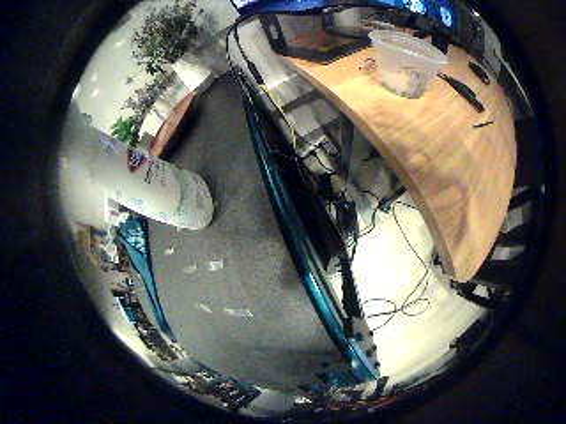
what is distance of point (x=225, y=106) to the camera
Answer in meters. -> 0.239
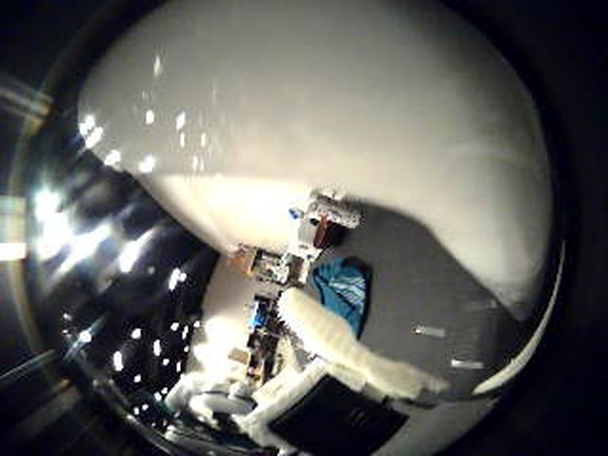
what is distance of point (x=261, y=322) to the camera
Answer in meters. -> 3.855
